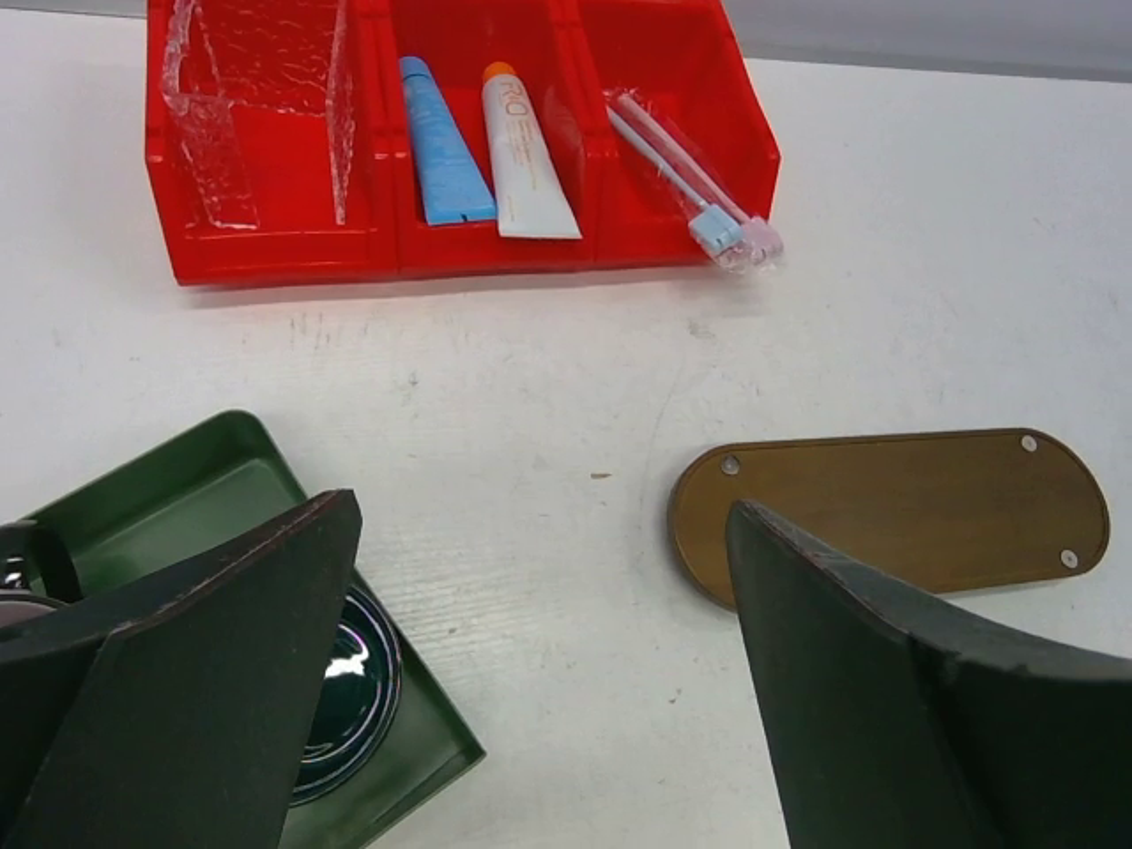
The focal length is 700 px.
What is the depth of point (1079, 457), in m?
0.50
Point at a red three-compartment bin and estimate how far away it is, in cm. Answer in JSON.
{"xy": [285, 264], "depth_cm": 38.9}
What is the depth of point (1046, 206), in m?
0.60
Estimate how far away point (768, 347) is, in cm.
47.8
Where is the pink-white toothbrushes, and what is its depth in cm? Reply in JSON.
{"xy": [690, 177], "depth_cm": 45.8}
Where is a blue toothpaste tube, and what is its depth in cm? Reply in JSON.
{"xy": [444, 163], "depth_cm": 42.0}
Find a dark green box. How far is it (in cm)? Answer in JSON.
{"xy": [197, 480], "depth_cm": 35.9}
